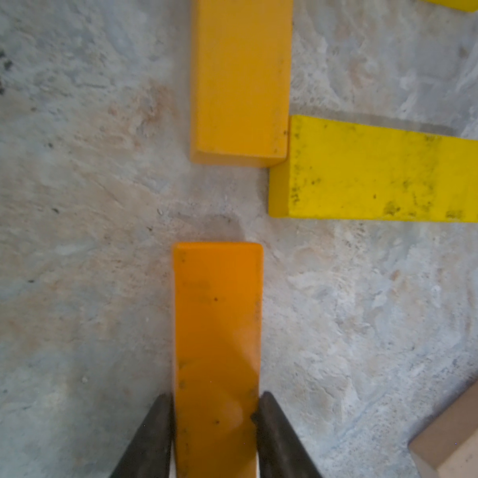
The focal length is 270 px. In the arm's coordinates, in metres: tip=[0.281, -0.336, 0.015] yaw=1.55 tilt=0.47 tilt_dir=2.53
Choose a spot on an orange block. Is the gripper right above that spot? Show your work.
Orange block: at (214, 459)
Going straight down, the gripper lands at: (215, 401)
Error right in the image ≈ -0.004 m
Error up in the image ≈ -0.009 m
Image right, in the arm's axes = (cos(yaw), sin(yaw)) = (cos(1.55), sin(1.55)) = (0.021, 1.000)
Image up, in the arm's axes = (-sin(yaw), cos(yaw)) = (-1.000, 0.021)
Move = error right × image right + error up × image up = -0.004 × (0.021, 1.000) + (-0.009) × (-1.000, 0.021) = (0.009, -0.004) m
Goal = tip + move = (0.281, -0.336) + (0.009, -0.004) = (0.290, -0.340) m
Distance to move = √(0.009² + (-0.004)²) = 0.010 m
Lined up (within 0.02 m)? 0.010 < 0.02, so yes
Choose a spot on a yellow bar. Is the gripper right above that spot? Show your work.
Yellow bar: at (355, 171)
Going straight down, the gripper lands at: (215, 401)
Error right in the image ≈ 0.045 m
Error up in the image ≈ 0.075 m
Image right, in the arm's axes = (cos(yaw), sin(yaw)) = (cos(1.55), sin(1.55)) = (0.021, 1.000)
Image up, in the arm's axes = (-sin(yaw), cos(yaw)) = (-1.000, 0.021)
Move = error right × image right + error up × image up = 0.045 × (0.021, 1.000) + 0.075 × (-1.000, 0.021) = (-0.074, 0.047) m
Goal = tip + move = (0.281, -0.336) + (-0.074, 0.047) = (0.207, -0.289) m
Distance to move = √((-0.074)² + 0.047²) = 0.088 m
Lined up (within 0.02 m)? 0.088 ≥ 0.02, so no
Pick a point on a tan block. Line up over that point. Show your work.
Tan block: at (471, 442)
Going straight down, the gripper lands at: (215, 401)
Error right in the image ≈ 0.118 m
Error up in the image ≈ -0.033 m
Image right, in the arm's axes = (cos(yaw), sin(yaw)) = (cos(1.55), sin(1.55)) = (0.021, 1.000)
Image up, in the arm's axes = (-sin(yaw), cos(yaw)) = (-1.000, 0.021)
Move = error right × image right + error up × image up = 0.118 × (0.021, 1.000) + (-0.033) × (-1.000, 0.021) = (0.035, 0.117) m
Goal = tip + move = (0.281, -0.336) + (0.035, 0.117) = (0.316, -0.219) m
Distance to move = √(0.035² + 0.117²) = 0.122 m
Already lined up (within 0.02 m)? 0.122 ≥ 0.02, so no
